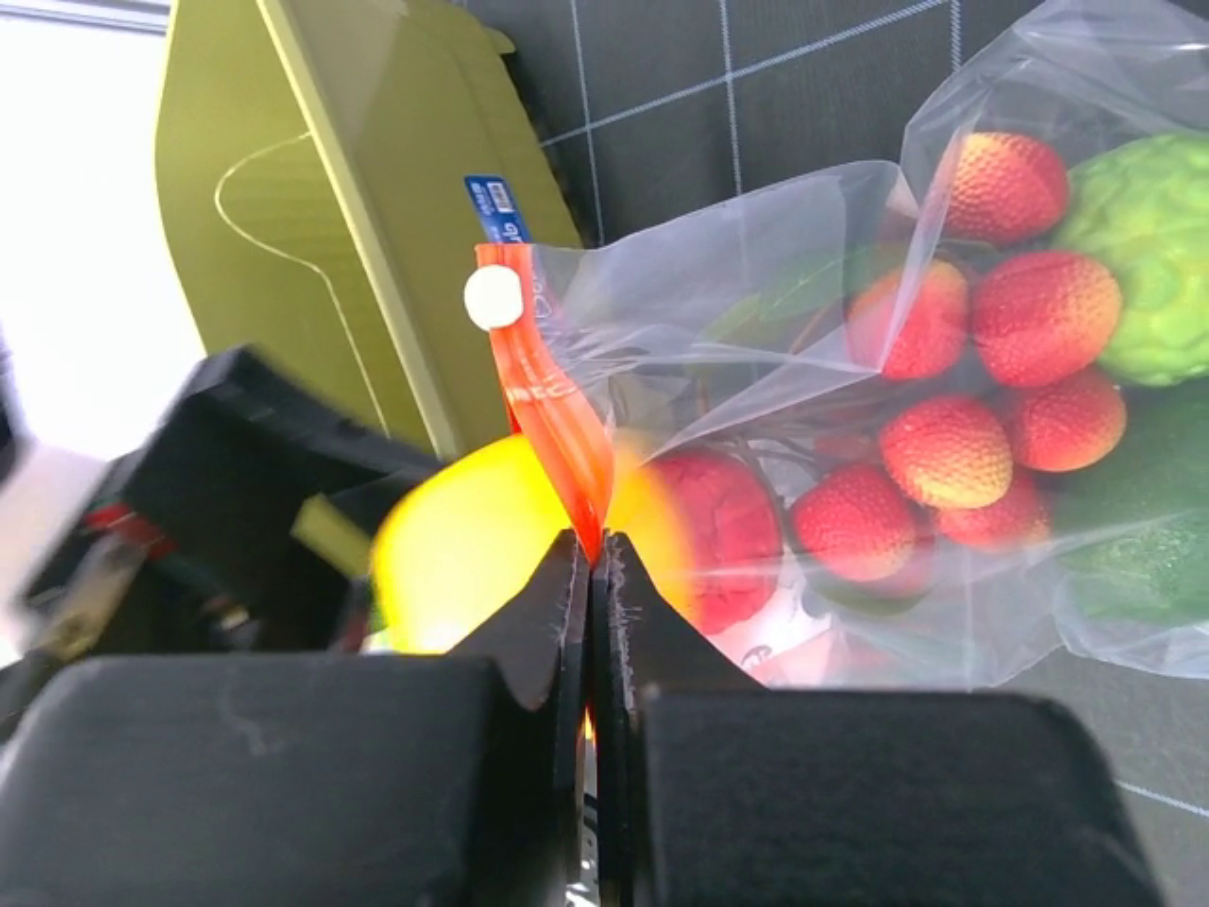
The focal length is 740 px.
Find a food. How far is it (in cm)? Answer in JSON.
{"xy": [1047, 307], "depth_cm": 25.9}
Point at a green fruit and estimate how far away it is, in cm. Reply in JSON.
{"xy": [1140, 197], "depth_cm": 24.9}
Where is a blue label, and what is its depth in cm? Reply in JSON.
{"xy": [493, 199], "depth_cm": 39.0}
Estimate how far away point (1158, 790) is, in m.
0.299
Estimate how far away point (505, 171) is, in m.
0.406
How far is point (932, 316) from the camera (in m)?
0.277
